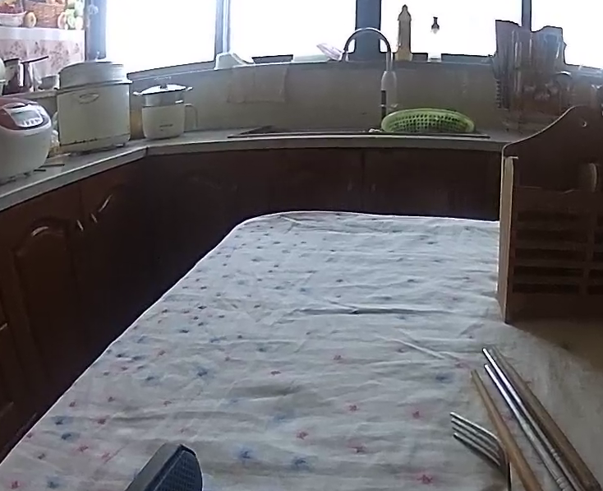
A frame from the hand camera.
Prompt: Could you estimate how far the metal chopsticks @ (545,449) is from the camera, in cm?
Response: About 25.6cm.

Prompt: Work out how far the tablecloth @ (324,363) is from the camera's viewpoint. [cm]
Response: About 37.7cm.

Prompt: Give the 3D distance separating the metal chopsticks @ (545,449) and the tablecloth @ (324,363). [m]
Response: About 0.176m.

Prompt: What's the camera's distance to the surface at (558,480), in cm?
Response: About 23.0cm.

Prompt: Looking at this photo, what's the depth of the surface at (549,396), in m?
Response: About 0.309m.

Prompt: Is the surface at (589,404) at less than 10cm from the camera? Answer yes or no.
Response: No.

